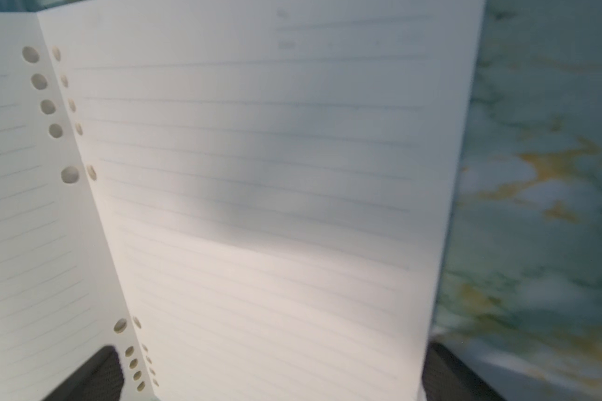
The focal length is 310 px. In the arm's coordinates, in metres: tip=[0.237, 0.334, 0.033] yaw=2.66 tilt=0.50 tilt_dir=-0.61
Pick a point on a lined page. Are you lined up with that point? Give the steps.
Lined page: at (269, 90)
Spot straight below the gripper: (290, 312)
Error right in the image ≈ -0.009 m
Error up in the image ≈ 0.072 m
Image right, in the arm's axes = (cos(yaw), sin(yaw)) = (cos(2.66), sin(2.66)) = (-0.886, 0.463)
Image up, in the arm's axes = (-sin(yaw), cos(yaw)) = (-0.463, -0.886)
Move = error right · image right + error up · image up = -0.009 · (-0.886, 0.463) + 0.072 · (-0.463, -0.886) = (-0.025, -0.068) m
Target = tip + move = (0.237, 0.334) + (-0.025, -0.068) = (0.212, 0.266) m
Distance to move = √((-0.025)² + (-0.068)²) = 0.072 m
Lined up (within 0.02 m)? 0.072 ≥ 0.02, so no
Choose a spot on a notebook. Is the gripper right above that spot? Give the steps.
Notebook: at (157, 172)
Spot straight below the gripper: (290, 312)
Error right in the image ≈ -0.056 m
Error up in the image ≈ 0.041 m
Image right, in the arm's axes = (cos(yaw), sin(yaw)) = (cos(2.66), sin(2.66)) = (-0.886, 0.463)
Image up, in the arm's axes = (-sin(yaw), cos(yaw)) = (-0.463, -0.886)
Move = error right · image right + error up · image up = -0.056 · (-0.886, 0.463) + 0.041 · (-0.463, -0.886) = (0.031, -0.062) m
Target = tip + move = (0.237, 0.334) + (0.031, -0.062) = (0.268, 0.272) m
Distance to move = √(0.031² + (-0.062)²) = 0.069 m
Lined up (within 0.02 m)? 0.069 ≥ 0.02, so no
